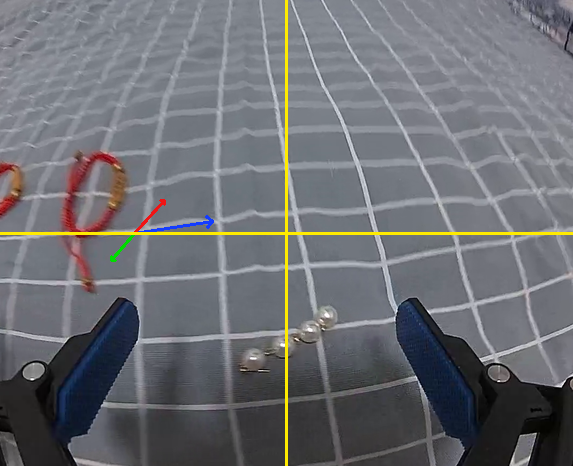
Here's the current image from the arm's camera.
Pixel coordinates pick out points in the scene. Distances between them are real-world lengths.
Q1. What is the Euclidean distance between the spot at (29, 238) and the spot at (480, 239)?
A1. Looks like 314 mm.

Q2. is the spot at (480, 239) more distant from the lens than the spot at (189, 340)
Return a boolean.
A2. True

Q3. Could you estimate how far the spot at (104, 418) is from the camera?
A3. Approximately 137 mm.

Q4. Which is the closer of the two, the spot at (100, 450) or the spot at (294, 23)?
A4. The closer one is the spot at (100, 450).

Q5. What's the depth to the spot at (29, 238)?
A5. It's 185 mm away.

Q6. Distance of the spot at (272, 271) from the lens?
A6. About 184 mm from the camera.

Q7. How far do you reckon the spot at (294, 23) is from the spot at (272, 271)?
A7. Somewhere around 360 mm.

